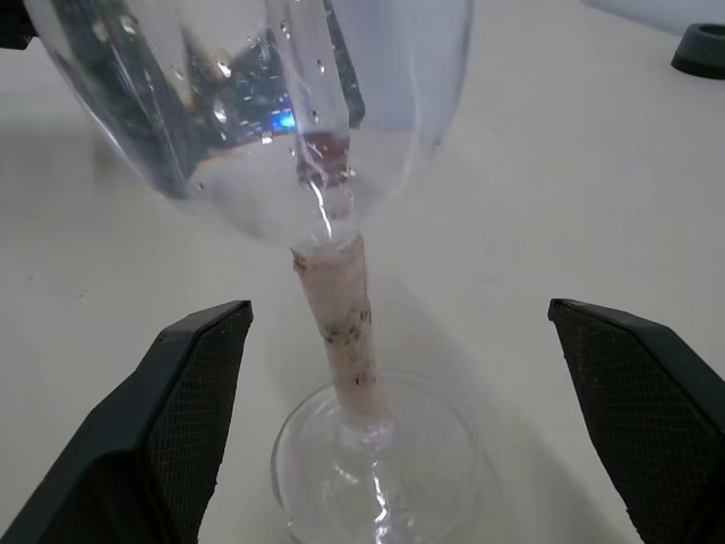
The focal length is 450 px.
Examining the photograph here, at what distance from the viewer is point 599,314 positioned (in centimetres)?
8.5

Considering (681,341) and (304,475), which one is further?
(304,475)

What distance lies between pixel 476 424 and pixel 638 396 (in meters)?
0.090

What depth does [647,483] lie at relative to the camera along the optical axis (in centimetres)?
6.9

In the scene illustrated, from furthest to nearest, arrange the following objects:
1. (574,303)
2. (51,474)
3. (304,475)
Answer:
(304,475)
(574,303)
(51,474)

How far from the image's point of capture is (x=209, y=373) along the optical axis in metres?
0.075

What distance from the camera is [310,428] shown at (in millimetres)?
149

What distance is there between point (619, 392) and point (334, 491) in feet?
0.314

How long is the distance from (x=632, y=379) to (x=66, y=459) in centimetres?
8.4

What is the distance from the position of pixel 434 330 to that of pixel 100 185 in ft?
0.700

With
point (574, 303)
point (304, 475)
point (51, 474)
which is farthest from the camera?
point (304, 475)

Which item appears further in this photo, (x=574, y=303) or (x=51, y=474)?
(x=574, y=303)

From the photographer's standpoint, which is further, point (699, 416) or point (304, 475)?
point (304, 475)

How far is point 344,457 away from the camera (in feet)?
0.481

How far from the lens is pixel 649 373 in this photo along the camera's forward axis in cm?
6.9

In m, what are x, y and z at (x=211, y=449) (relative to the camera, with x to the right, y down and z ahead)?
(-0.024, 0.030, 0.076)

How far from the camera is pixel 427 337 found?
0.187 meters

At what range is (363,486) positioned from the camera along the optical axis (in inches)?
5.61

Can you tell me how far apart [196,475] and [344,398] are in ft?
0.269

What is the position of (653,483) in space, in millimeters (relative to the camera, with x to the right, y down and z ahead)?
(45, 32, 68)

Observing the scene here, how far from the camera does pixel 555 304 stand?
0.331ft

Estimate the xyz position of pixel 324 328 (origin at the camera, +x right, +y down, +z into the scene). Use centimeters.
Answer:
(-0.9, 1.5, 12.5)
